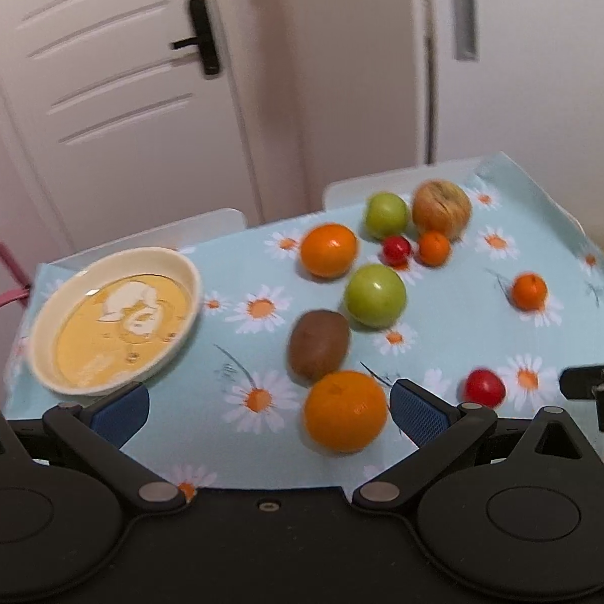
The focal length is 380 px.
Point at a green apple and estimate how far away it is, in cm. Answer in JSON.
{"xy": [376, 289], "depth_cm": 30.1}
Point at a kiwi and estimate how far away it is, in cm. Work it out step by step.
Location: (320, 335)
Edge pixels: (289, 340), (347, 351)
Size in pixels = sqrt((347 - 289)^2 + (351 - 340)^2) = 59 px
Actual size: about 4.7 cm
Distance from the camera = focal length * actual size / size in pixels = 380 * 4.7 / 59 = 30.3 cm
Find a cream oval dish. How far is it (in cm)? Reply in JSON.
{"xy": [124, 314], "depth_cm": 38.7}
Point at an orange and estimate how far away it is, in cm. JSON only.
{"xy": [345, 407], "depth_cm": 23.3}
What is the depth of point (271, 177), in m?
1.35
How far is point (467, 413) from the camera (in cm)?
8.9
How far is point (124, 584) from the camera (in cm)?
3.8
